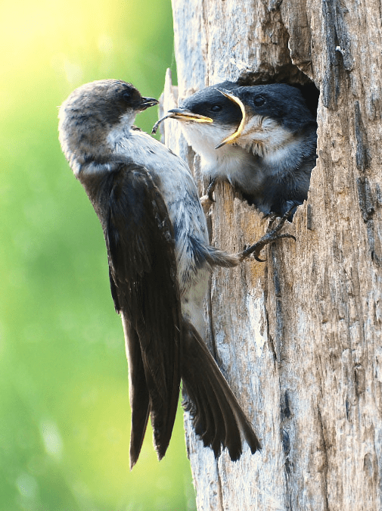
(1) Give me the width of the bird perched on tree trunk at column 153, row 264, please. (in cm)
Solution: Around 4 centimetres.
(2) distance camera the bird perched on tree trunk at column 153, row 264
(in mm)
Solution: Around 344 millimetres.
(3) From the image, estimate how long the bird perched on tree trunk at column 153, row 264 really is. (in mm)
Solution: Around 135 millimetres.
